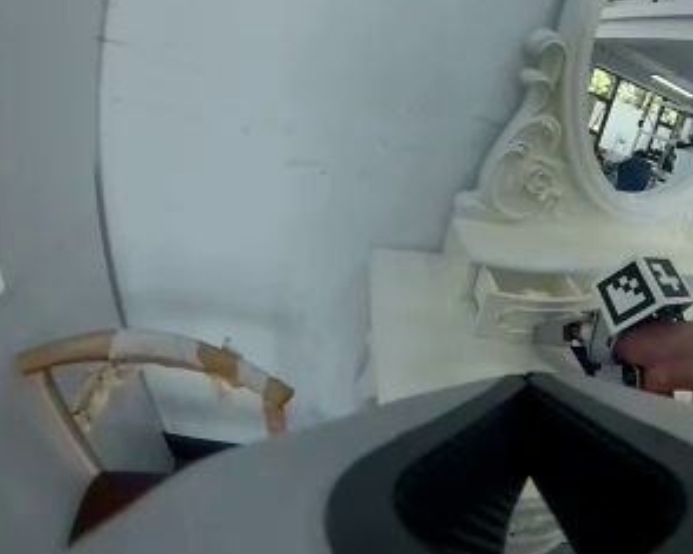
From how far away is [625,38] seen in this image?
1.358 feet

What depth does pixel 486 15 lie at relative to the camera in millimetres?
438

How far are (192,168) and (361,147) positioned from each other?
11.59 inches

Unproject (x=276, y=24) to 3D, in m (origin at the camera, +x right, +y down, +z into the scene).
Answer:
(-0.136, -0.368, 0.496)

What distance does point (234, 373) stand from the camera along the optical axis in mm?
535

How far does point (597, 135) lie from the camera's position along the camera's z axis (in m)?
0.507

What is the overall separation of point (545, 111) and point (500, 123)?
8.5 centimetres

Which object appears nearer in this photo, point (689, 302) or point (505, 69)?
point (689, 302)

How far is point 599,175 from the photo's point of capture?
0.515m

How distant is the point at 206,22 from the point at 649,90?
2.697 feet

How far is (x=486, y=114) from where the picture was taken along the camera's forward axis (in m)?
0.524

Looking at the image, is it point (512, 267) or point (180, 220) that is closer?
point (512, 267)

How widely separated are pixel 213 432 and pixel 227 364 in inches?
24.65

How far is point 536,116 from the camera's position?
0.468m

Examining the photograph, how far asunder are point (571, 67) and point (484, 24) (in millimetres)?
161

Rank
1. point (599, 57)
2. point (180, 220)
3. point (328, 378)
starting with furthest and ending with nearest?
point (328, 378)
point (180, 220)
point (599, 57)

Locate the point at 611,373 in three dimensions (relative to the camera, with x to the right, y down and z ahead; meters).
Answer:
(0.263, 0.117, 0.302)

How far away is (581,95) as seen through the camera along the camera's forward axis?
431 mm

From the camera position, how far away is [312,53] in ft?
1.683

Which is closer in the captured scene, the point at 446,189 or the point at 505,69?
the point at 505,69

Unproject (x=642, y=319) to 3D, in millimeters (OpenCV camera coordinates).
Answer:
(272, 54, 262)

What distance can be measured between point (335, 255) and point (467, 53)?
430mm

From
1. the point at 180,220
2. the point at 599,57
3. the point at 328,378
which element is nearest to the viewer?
the point at 599,57
